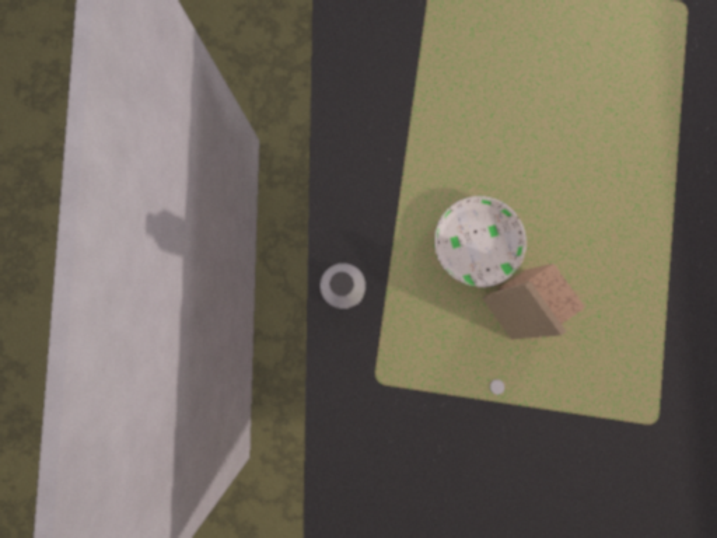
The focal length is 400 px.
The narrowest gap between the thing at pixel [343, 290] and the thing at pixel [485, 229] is 0.120m.
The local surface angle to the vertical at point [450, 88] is 90 deg.
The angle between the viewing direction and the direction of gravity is 6 deg.
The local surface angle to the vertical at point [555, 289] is 90 deg.
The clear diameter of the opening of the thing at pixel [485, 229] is 0.133m.
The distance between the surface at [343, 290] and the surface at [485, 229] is 0.276m.
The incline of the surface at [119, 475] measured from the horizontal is 90 deg.
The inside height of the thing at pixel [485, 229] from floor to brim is 0.022m.
